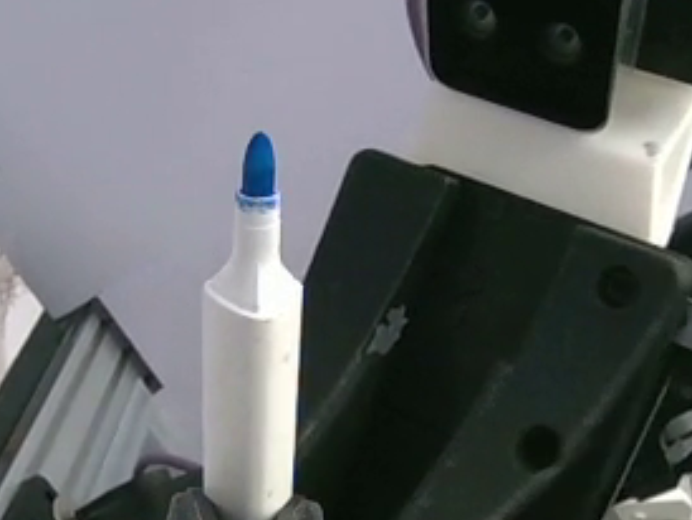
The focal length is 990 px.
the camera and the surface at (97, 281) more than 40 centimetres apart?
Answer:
yes
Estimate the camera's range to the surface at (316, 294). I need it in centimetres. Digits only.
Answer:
19.5
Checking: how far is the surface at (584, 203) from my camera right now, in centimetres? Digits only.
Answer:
20.3
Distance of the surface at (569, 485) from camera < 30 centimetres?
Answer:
yes
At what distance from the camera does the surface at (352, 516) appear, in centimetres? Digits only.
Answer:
20.3
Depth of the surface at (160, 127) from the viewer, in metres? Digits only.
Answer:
0.719
